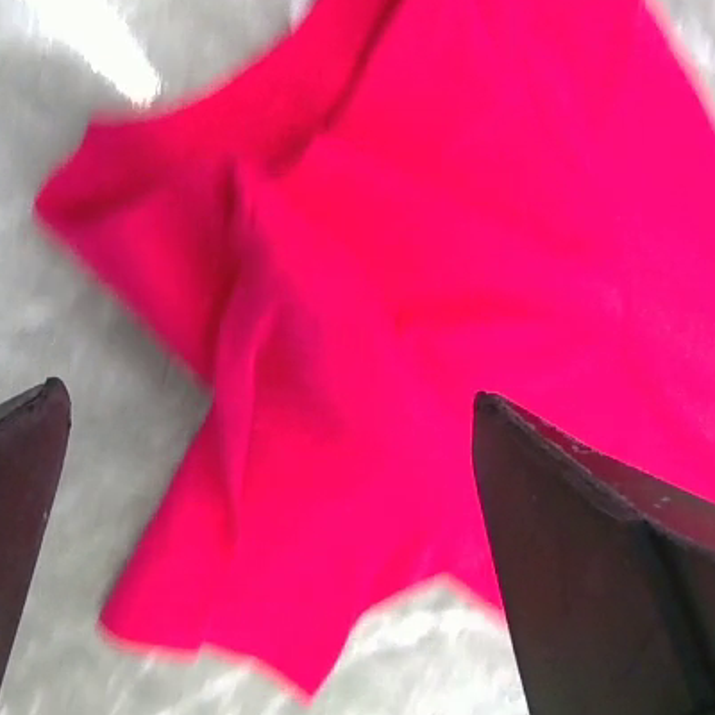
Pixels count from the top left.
Does aligning the hand with the fabric near 471,186 involve moving right? Yes or no?

Yes.

How much further along its pointing direction must the tool tip go to reach the level of the fabric near 471,186? A rough figure will do.

Roughly 136 millimeters ahead of the tips.

